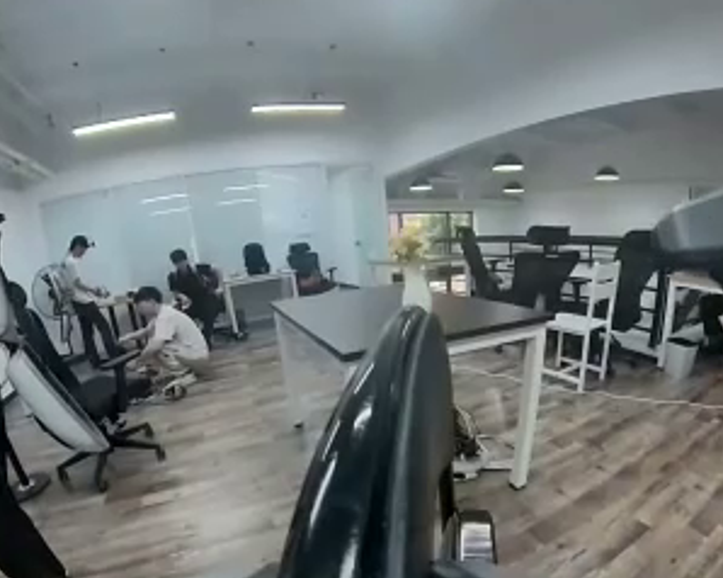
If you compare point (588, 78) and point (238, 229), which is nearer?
point (588, 78)

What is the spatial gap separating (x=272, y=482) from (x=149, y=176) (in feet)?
16.269

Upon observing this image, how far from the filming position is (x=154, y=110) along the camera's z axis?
474.4 cm

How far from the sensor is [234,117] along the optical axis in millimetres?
5258

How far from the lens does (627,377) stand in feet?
7.786

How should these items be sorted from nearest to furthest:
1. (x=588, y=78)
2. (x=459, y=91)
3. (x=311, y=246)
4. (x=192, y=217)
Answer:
(x=588, y=78) < (x=459, y=91) < (x=192, y=217) < (x=311, y=246)

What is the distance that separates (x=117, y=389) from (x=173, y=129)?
15.005 ft

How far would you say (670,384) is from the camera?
85.04 inches

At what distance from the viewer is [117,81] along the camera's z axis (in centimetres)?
407.5

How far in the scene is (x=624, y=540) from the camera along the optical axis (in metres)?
0.951

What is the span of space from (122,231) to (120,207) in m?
0.349

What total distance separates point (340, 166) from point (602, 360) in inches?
190.46

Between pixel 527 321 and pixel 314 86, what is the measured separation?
540.3 centimetres

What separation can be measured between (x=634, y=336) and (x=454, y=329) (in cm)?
290.5

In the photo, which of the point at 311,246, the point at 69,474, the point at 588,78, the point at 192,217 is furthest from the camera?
the point at 311,246

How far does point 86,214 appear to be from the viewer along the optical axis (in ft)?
15.016

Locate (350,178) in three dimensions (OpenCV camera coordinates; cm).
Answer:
(-17.2, -180.7, 606.2)

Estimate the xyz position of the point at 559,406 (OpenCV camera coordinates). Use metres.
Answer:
(1.252, 0.686, 2.045)

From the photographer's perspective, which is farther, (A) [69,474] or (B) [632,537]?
(A) [69,474]

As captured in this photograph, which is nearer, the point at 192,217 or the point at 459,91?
the point at 459,91

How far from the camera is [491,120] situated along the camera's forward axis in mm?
4146

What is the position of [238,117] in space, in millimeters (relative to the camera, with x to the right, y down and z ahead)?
(-1766, -2595, 5283)

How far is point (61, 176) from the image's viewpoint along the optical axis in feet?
14.356
